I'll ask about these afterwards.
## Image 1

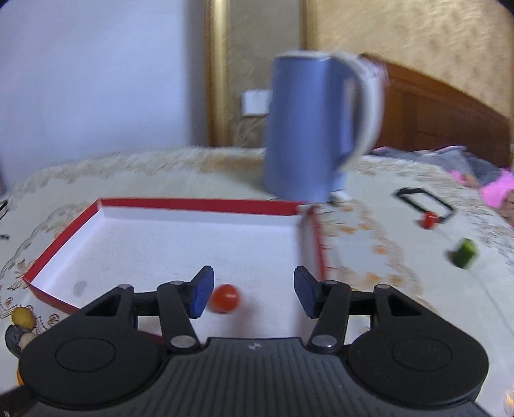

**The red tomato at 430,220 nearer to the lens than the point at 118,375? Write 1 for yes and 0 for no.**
0

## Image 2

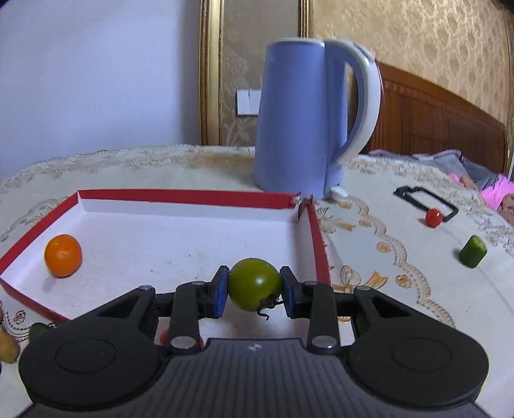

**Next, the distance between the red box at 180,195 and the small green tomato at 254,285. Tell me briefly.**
That's roughly 7.4in.

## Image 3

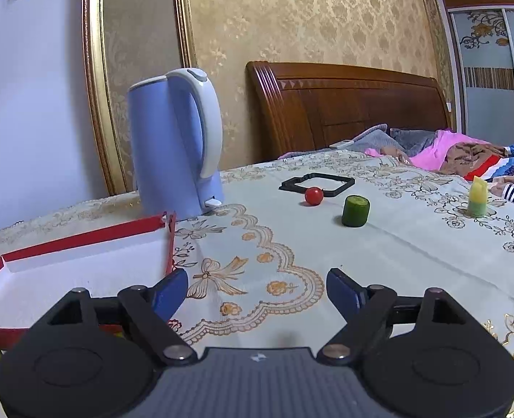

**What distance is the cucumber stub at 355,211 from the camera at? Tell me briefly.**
Close to 12.2in.

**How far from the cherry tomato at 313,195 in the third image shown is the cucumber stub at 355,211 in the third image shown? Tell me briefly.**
About 3.6in, straight-line.

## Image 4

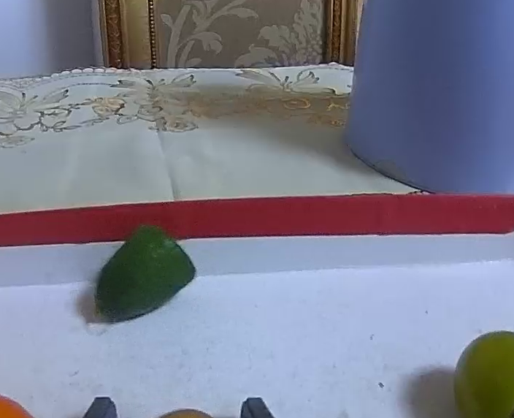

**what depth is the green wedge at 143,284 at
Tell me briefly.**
It's about 7.8in away.

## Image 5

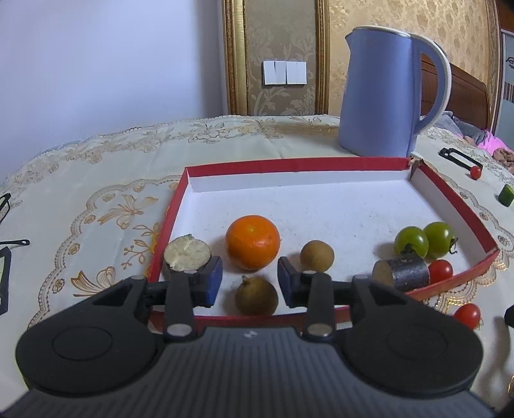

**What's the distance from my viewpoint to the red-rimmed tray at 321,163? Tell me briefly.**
Close to 10.9in.

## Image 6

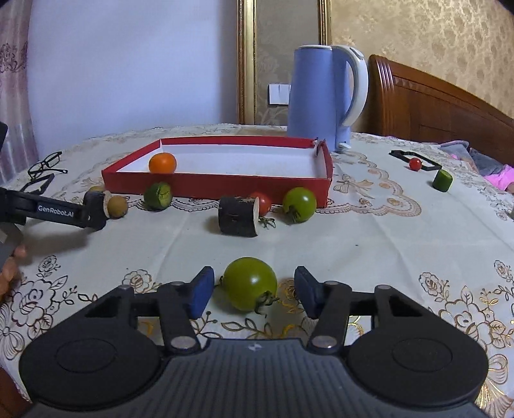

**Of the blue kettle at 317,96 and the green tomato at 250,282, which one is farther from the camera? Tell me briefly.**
The blue kettle lies farther out.

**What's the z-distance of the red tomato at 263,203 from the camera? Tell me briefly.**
The camera is 9.4in from the red tomato at 263,203.

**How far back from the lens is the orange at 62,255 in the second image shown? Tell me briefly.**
Looks like 6.8in.

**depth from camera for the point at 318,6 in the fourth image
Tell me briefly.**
It's roughly 32.9in from the lens.

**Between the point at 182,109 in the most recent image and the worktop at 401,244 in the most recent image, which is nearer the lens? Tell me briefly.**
The worktop at 401,244 in the most recent image, I think.

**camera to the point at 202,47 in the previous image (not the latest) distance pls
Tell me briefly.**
The point at 202,47 in the previous image (not the latest) sits about 28.0in away.

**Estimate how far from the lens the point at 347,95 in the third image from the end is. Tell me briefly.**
Roughly 18.7in from the viewpoint.

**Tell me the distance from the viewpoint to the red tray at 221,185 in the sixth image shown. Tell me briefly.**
10.6in from the camera.

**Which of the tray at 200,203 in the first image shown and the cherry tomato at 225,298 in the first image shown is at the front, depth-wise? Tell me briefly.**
The cherry tomato.

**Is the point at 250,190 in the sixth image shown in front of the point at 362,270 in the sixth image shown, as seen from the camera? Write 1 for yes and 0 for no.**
0

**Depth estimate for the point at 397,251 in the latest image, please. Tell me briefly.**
Its depth is about 7.6in.

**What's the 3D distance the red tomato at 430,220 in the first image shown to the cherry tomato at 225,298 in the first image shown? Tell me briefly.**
approx 12.4in

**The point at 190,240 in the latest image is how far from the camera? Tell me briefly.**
It's 8.5in away.

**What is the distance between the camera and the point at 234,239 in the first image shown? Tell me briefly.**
It's 11.3in away.

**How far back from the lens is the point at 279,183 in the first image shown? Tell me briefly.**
Looks like 14.7in.

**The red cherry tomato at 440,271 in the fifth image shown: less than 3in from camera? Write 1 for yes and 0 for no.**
0

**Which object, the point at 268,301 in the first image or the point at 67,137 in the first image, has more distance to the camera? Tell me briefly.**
The point at 67,137 in the first image is further.

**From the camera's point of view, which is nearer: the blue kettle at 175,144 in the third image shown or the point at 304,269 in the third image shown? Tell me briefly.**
Pretty sure it's the point at 304,269 in the third image shown.

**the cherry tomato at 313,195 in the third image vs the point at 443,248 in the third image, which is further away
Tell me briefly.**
The cherry tomato at 313,195 in the third image is deeper.

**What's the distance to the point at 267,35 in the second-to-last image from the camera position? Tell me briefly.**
Around 26.7in.

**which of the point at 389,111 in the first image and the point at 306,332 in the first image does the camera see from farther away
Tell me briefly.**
That's the point at 389,111 in the first image.

